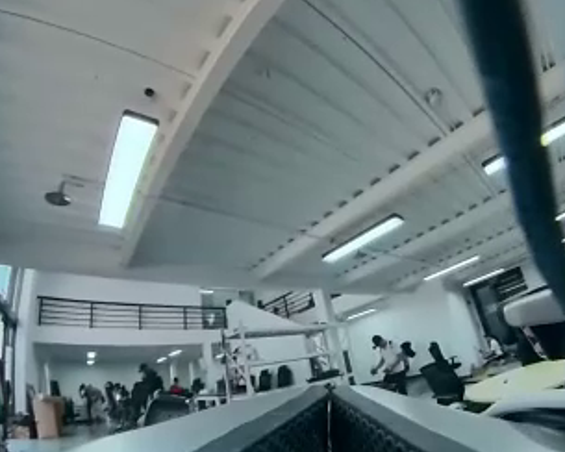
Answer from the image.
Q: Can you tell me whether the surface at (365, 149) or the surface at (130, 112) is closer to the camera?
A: surface at (130, 112)
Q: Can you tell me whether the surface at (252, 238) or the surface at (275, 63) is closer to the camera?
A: surface at (275, 63)
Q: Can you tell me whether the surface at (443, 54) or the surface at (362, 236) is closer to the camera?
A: surface at (443, 54)
